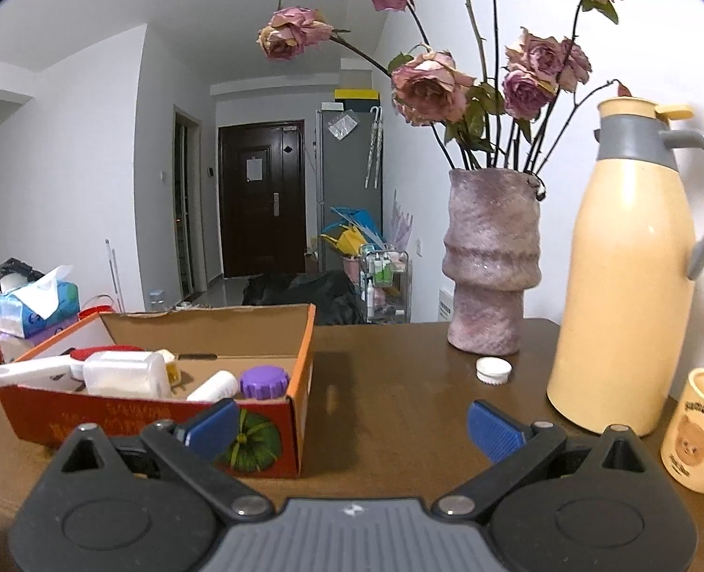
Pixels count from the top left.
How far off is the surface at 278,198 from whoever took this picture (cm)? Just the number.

455.8

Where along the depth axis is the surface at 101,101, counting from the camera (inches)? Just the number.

81.1

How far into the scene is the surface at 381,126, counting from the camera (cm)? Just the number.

279.1

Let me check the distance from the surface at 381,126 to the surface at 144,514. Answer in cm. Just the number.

310.0

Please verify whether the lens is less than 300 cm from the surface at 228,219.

No.

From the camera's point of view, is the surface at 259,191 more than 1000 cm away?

No.

